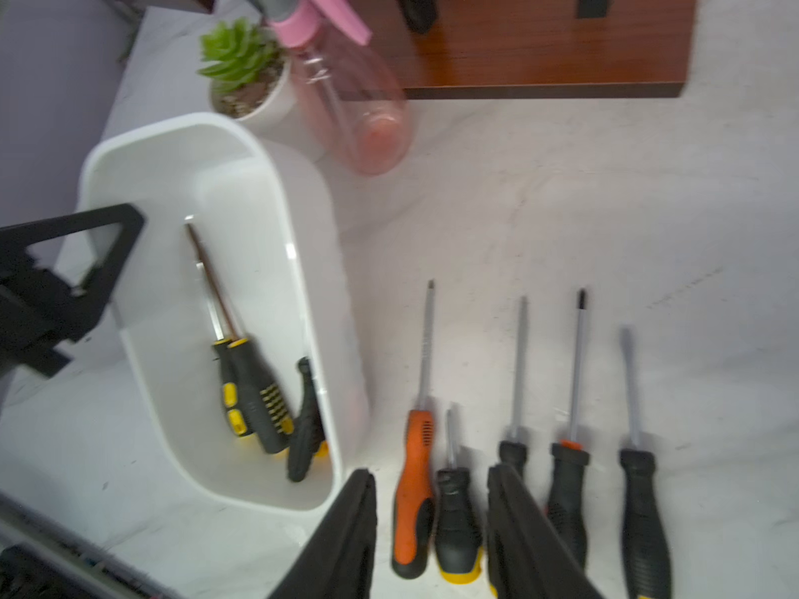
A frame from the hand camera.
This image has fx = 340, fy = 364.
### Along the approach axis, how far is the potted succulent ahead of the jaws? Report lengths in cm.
27.8

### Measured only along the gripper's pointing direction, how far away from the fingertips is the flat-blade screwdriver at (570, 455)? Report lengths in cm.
8.8

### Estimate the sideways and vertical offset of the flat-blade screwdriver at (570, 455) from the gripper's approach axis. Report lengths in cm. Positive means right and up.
[+8.9, -9.4]

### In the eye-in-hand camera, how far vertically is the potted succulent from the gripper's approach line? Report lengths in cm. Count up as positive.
+10.1

